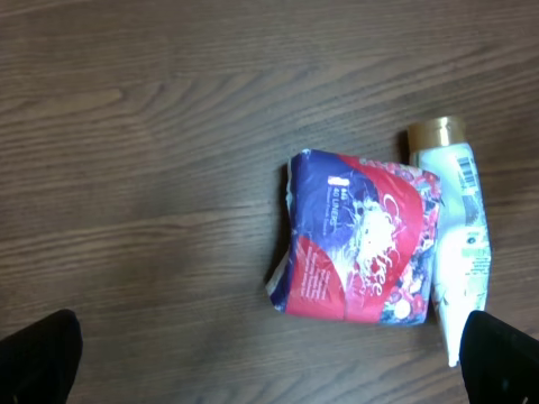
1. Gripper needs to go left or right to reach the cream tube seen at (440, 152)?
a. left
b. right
b
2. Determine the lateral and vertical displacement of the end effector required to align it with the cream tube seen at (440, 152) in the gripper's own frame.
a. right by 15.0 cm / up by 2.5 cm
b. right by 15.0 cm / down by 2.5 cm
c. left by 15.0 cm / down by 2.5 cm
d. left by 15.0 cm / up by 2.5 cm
b
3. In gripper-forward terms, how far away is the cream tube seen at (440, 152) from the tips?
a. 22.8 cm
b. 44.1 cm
a
